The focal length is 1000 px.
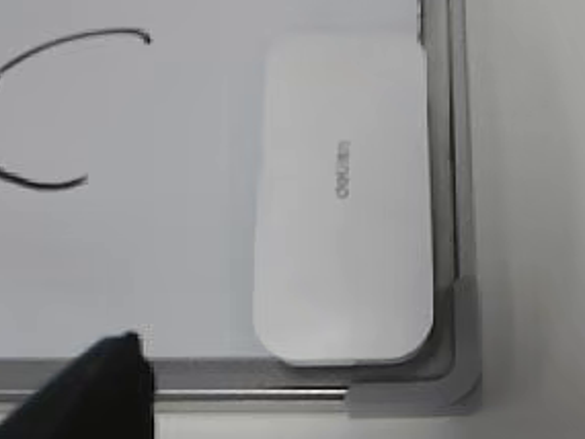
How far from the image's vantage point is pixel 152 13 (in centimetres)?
43.1

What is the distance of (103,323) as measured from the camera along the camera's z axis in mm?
374

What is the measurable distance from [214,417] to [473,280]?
103mm

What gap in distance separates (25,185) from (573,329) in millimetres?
214

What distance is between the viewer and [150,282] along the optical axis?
378mm

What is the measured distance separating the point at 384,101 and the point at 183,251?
0.305 feet

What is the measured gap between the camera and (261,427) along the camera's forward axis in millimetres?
358

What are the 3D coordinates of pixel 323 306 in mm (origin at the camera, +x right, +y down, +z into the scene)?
(10, 29, 338)

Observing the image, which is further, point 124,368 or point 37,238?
point 37,238

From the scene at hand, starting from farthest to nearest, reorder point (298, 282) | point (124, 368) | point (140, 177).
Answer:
point (140, 177) > point (298, 282) > point (124, 368)

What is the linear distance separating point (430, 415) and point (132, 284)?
0.388 ft

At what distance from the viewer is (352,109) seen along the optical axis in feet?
1.202

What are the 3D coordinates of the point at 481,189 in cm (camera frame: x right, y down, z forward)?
(7.3, -1.1, 38.5)

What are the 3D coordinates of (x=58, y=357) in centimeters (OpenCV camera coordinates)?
(-8.1, 4.8, 37.0)

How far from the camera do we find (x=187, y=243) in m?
0.383

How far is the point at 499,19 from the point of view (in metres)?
0.419

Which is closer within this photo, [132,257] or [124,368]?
[124,368]

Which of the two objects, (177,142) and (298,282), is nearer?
(298,282)

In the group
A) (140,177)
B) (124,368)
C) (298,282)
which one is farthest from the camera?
(140,177)

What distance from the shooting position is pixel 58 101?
41.8cm

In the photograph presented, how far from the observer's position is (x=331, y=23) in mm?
417

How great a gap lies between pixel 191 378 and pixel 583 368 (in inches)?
5.43

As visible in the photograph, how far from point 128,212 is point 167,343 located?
2.18 inches
